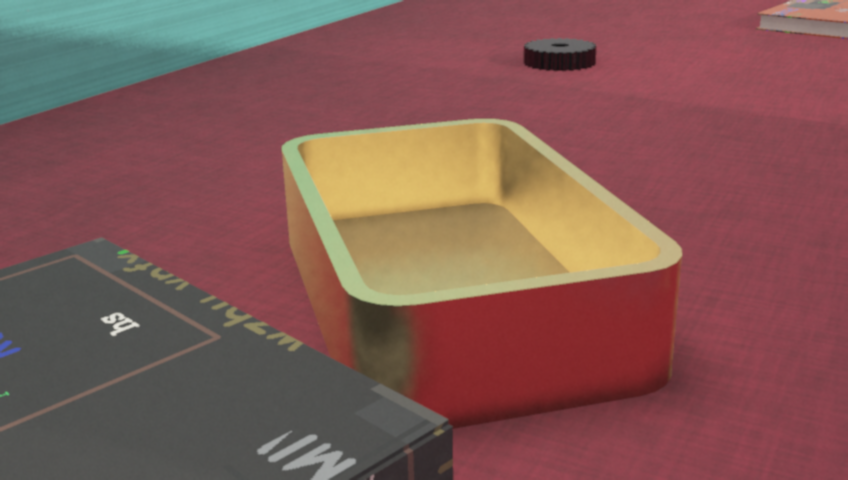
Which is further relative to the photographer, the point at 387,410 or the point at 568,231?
the point at 568,231

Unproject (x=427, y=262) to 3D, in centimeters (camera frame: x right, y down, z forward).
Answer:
(0.1, 0.6, 27.2)

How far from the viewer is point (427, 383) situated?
0.195 metres

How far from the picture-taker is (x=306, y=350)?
0.195 metres

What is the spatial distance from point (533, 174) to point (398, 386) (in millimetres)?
107

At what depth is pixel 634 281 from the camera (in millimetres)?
199

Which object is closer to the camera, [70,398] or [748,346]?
[70,398]

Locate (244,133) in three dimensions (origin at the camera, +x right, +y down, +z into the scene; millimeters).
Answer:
(-76, -45, 407)

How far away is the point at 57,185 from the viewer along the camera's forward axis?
0.350 m

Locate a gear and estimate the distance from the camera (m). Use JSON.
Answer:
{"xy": [559, 54], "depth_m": 0.497}

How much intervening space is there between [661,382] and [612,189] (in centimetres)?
13.0

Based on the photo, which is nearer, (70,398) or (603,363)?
(70,398)

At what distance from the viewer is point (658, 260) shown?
204 millimetres

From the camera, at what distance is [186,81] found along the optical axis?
498 millimetres

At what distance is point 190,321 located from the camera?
0.208m

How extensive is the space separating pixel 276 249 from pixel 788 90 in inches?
11.02

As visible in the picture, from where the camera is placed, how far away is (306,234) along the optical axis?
248 mm

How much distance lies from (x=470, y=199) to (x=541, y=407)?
12.0 centimetres
